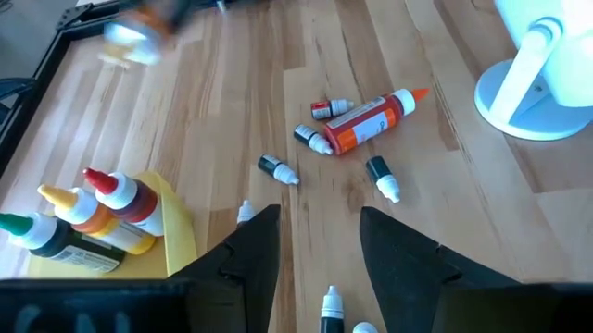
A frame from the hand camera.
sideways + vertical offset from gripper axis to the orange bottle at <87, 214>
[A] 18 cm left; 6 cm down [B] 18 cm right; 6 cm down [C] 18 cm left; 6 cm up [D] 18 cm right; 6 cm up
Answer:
A
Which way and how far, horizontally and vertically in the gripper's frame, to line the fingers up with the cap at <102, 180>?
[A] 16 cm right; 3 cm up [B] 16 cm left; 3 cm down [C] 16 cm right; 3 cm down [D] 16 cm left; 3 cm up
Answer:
B
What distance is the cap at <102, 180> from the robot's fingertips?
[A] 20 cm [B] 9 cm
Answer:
A
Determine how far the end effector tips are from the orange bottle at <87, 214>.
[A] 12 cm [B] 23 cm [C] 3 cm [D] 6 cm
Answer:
B
